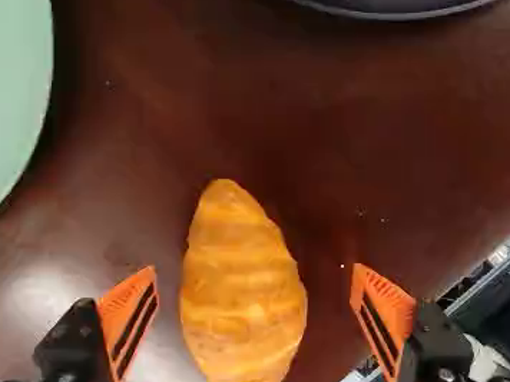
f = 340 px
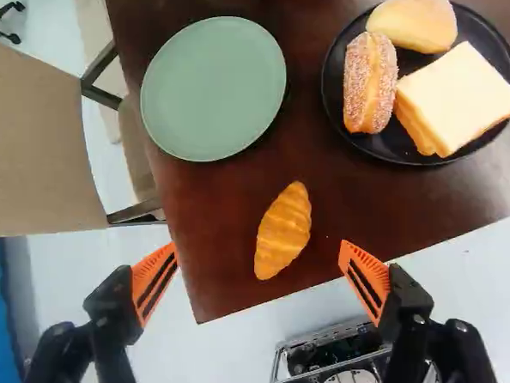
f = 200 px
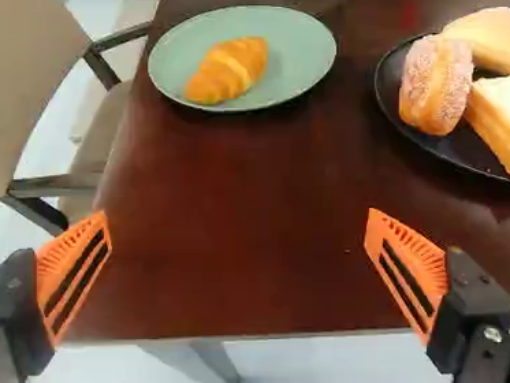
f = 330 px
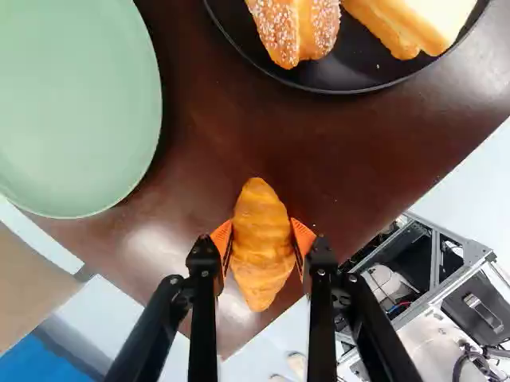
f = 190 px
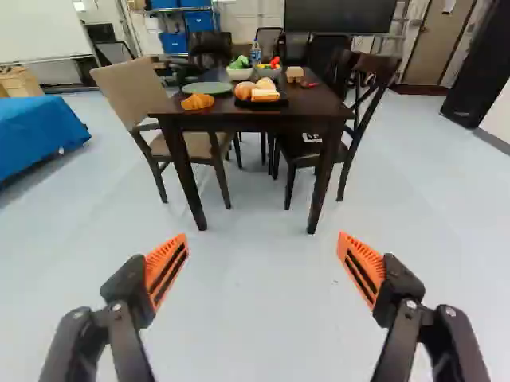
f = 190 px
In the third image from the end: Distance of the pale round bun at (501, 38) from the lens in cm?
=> 35.2 centimeters
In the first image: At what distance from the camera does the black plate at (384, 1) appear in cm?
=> 16.8 centimeters
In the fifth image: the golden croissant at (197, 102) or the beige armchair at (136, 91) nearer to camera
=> the golden croissant
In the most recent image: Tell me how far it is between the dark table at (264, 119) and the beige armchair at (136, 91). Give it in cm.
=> 79.4 centimeters
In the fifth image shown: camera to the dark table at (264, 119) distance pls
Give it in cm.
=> 73.2 centimeters
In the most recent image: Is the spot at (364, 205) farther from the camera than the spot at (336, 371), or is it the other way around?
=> the spot at (364, 205)
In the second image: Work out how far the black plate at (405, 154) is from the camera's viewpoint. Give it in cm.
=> 28.3 centimeters
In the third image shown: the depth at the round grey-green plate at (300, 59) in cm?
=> 42.5 centimeters
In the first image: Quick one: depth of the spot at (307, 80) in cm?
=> 18.4 centimeters
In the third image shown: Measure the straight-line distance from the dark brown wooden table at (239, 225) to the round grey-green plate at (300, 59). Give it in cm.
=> 25.2 centimeters
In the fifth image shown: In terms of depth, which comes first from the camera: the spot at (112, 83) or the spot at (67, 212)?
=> the spot at (112, 83)
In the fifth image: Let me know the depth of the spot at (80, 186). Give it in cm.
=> 158.6 centimeters
